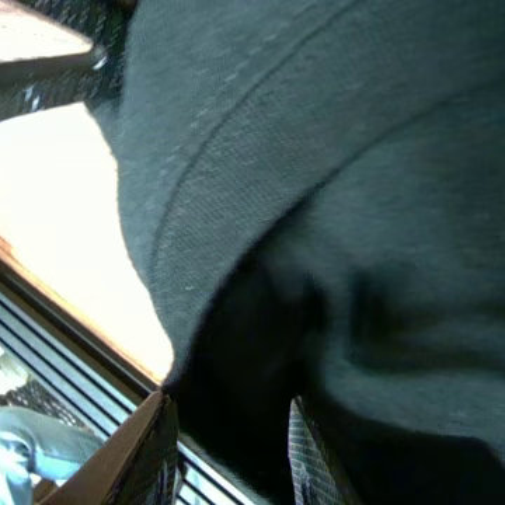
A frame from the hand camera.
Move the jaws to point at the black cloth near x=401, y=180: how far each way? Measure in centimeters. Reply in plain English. Aiming the tool tip at the black cloth near x=401, y=180 without moving forward requires 3.3 cm right and 4.7 cm up.
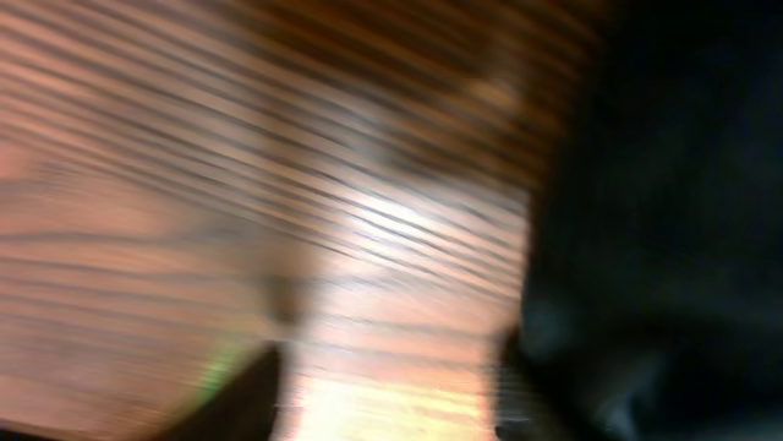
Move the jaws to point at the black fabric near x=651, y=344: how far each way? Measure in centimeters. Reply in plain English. Aiming the tool tip at the black fabric near x=651, y=344 without moving forward requires 5.4 cm right and 1.4 cm up.
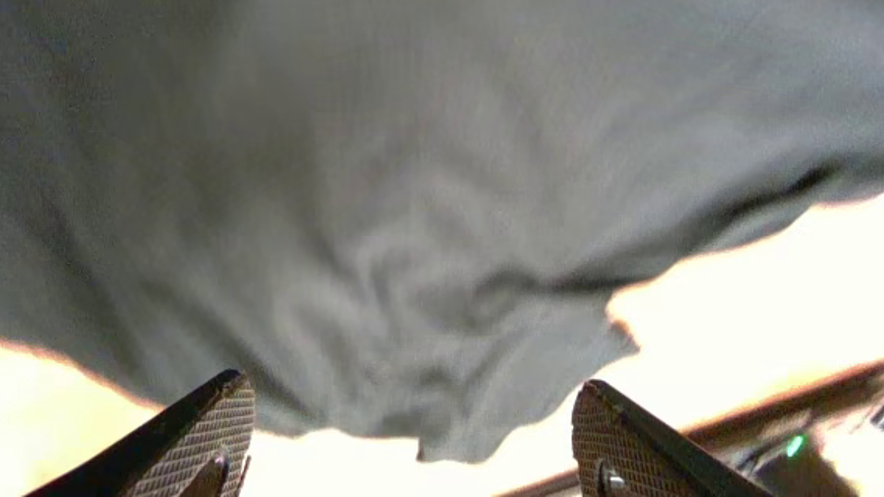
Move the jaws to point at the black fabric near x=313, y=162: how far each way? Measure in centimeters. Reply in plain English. Aiming the tool tip at the black fabric without moving forward requires 3.8 cm left and 0.8 cm up.
